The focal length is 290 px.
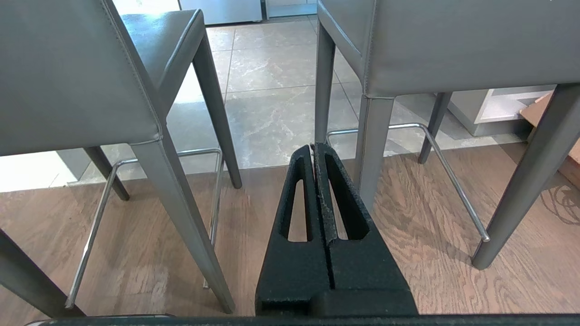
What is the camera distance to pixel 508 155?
107.1 centimetres

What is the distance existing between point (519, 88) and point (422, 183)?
61.1 cm

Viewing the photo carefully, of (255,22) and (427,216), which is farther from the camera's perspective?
(255,22)

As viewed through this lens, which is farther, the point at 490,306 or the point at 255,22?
the point at 255,22

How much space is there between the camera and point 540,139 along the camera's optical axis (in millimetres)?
523

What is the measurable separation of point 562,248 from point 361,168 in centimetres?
72.9

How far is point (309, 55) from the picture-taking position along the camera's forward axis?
1.789 metres

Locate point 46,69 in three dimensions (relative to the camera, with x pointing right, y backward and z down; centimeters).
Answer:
(-24.0, -28.7, -9.4)

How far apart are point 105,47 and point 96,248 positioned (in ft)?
2.618

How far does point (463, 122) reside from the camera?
1171 mm

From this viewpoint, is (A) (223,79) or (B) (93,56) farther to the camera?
(A) (223,79)

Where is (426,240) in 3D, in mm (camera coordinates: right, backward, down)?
(387, -838, 214)

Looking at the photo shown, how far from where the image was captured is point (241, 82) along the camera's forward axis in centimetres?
157.7

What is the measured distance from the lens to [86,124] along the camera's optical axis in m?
0.334

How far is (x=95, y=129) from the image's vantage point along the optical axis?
341 mm

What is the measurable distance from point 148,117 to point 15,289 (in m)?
0.482

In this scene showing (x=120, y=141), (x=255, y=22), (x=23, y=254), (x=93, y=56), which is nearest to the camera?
(x=93, y=56)

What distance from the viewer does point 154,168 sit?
0.394m

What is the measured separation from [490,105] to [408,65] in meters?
0.958

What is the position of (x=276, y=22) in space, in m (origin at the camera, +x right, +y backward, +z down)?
(-0.114, -2.261, -1.105)

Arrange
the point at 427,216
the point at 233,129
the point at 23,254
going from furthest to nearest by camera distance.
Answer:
the point at 233,129 > the point at 427,216 > the point at 23,254

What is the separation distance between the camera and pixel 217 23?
2.260 meters

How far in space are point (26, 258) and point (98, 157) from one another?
37.4 centimetres
